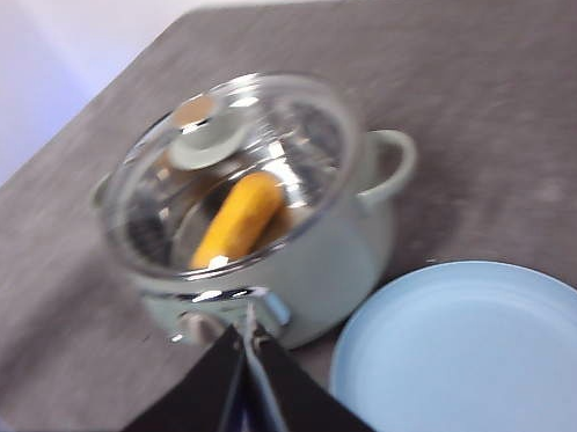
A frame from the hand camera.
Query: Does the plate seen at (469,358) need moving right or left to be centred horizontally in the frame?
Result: left
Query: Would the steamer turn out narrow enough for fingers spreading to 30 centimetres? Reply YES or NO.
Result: YES
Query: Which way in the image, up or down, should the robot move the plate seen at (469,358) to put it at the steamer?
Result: up
